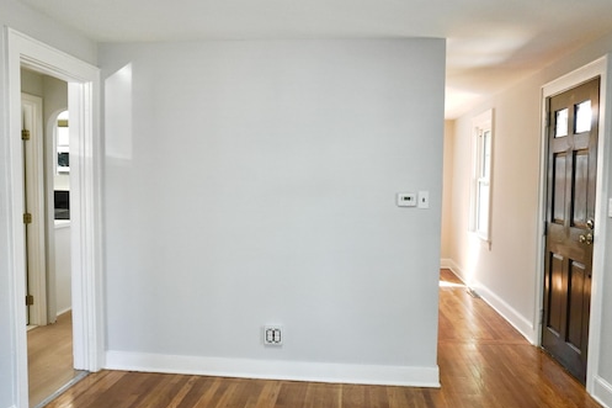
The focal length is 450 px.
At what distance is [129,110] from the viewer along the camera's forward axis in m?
3.23

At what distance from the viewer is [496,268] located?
4997 millimetres

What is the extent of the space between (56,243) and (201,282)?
2.07 m

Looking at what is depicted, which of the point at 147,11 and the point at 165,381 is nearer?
the point at 147,11

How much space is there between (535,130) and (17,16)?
3941 millimetres

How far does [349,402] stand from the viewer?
285 centimetres

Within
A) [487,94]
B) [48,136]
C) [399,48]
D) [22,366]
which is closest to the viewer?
[22,366]

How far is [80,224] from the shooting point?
316cm

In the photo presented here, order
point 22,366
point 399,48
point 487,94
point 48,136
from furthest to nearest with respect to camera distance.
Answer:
1. point 487,94
2. point 48,136
3. point 399,48
4. point 22,366

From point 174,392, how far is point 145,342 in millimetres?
513

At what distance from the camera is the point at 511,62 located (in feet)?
12.1

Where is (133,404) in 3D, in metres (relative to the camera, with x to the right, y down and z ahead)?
(-1.08, 1.25, 2.76)

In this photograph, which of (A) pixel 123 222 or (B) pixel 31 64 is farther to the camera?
(A) pixel 123 222

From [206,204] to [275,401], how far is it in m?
1.41

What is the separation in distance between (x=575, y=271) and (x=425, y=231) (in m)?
1.21

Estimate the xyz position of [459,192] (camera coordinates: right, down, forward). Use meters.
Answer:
(2.28, -0.16, 6.74)

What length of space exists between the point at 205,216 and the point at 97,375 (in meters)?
1.38

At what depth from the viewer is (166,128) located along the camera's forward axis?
10.5 ft

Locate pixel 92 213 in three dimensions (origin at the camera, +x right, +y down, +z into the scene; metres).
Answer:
(-1.52, 0.07, 3.17)

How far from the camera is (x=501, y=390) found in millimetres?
3044

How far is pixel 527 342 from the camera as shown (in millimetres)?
3964

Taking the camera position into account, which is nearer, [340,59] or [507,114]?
[340,59]

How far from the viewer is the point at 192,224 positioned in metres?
3.22
